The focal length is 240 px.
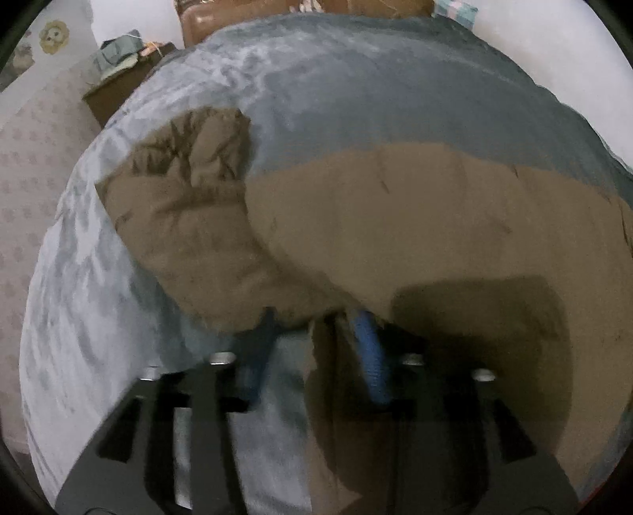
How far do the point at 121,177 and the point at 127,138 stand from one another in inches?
12.84

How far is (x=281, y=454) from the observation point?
0.428 feet

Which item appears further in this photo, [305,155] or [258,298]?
[305,155]

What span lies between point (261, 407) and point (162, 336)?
0.347 feet

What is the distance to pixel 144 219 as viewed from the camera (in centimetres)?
15.0

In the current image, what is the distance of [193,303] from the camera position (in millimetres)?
144

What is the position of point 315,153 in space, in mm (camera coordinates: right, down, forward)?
(-5, -125, 281)

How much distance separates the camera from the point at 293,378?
0.16 metres

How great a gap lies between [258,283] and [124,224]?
5.01 inches

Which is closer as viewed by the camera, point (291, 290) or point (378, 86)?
point (291, 290)

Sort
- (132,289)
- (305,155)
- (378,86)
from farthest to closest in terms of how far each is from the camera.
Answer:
1. (378,86)
2. (305,155)
3. (132,289)

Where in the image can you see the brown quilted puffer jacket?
(395, 237)

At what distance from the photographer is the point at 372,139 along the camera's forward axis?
29.8cm

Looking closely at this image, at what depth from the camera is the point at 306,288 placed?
0.480 feet

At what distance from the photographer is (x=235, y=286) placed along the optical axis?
14.4 cm

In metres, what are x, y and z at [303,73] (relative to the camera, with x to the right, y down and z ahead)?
(-0.038, -0.432, 0.458)

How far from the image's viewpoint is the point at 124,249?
0.22m

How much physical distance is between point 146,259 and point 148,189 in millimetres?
68
